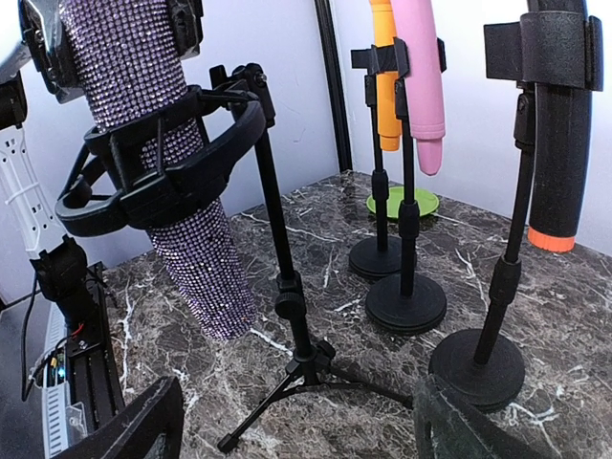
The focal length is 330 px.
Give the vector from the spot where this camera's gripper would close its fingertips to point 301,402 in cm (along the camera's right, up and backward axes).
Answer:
(0.4, -12.8, -21.7)

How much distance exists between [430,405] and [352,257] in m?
0.433

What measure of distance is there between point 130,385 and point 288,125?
2.318ft

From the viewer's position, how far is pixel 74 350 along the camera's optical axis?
0.399m

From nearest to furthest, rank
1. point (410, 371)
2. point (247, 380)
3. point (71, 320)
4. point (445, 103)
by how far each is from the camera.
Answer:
point (410, 371) < point (247, 380) < point (71, 320) < point (445, 103)

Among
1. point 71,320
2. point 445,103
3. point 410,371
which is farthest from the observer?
point 445,103

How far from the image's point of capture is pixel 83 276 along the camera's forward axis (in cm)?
44.9

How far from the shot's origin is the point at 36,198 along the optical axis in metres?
0.371

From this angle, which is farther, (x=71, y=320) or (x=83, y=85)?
(x=71, y=320)

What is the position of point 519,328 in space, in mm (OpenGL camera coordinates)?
(276, -122, -329)

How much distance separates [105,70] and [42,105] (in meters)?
0.644

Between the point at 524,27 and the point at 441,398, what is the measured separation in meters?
0.179

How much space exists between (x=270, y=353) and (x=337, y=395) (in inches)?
4.09

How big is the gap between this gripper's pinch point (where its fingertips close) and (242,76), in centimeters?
16.3

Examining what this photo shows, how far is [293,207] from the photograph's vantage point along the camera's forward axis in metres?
0.751

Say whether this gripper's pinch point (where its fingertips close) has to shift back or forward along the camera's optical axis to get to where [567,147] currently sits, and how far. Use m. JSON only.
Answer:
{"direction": "forward", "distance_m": 0.034}

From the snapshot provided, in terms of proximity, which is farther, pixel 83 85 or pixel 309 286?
pixel 309 286

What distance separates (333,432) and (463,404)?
251mm

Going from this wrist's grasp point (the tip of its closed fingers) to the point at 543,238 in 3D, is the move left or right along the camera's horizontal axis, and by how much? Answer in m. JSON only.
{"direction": "right", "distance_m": 0.143}

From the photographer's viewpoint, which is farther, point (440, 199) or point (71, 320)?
point (440, 199)

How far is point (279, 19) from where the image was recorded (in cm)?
72.3

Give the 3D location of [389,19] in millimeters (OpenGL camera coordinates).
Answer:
(100, 228, -295)

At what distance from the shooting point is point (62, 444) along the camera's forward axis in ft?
0.854

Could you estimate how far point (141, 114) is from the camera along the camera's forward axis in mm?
100

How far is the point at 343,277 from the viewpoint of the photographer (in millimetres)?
491

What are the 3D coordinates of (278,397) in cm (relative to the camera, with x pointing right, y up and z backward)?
(-1.9, -17.4, -31.2)

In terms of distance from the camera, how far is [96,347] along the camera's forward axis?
0.406m
